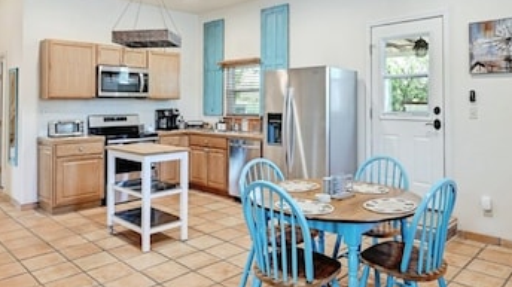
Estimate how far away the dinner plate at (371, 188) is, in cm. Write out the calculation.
Edges: (352, 186), (389, 191)
Actual span ≈ 24.8 cm
Span in the image = √((389 − 352)² + (191 − 186)²) = 37 px
Focal length ≈ 420 px
Depth = focal length × actual span ÷ span in the image = 420 × 24.8 ÷ 37 = 281.5 cm
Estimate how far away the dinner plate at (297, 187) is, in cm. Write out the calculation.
Edges: (281, 187), (319, 184)
Actual span ≈ 26.4 cm
Span in the image = √((319 − 281)² + (187 − 184)²) = 38 px
Depth = focal length × actual span ÷ span in the image = 420 × 26.4 ÷ 38 = 291.8 cm
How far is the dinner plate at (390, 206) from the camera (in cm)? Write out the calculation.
Edges: (363, 205), (417, 205)
Actual span ≈ 30.7 cm
Span in the image = 417 − 363 = 54 px
Depth = focal length × actual span ÷ span in the image = 420 × 30.7 ÷ 54 = 238.8 cm
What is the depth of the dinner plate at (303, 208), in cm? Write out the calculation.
Edges: (273, 204), (332, 210)
Actual span ≈ 32.7 cm
Span in the image = √((332 − 273)² + (210 − 204)²) = 59 px
Depth = focal length × actual span ÷ span in the image = 420 × 32.7 ÷ 59 = 232.8 cm
